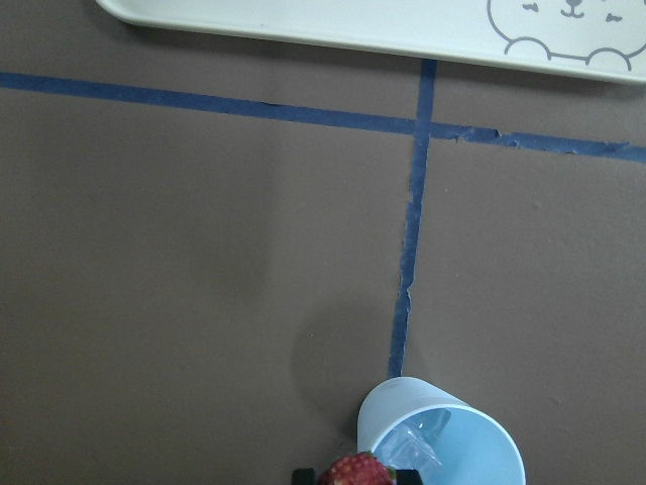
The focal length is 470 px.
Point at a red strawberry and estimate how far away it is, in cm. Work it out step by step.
Location: (361, 469)
Edge pixels: (328, 468), (388, 468)
Span in the image = 388 − 328 = 60 px
True span ≈ 2.1 cm
Distance from the camera = focal length × true span ÷ span in the image = 470 × 2.1 ÷ 60 = 16.4 cm
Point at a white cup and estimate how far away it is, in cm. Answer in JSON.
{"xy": [476, 452], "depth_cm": 25.3}
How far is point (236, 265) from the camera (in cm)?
29.0
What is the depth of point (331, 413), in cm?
29.3
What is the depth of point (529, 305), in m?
0.300
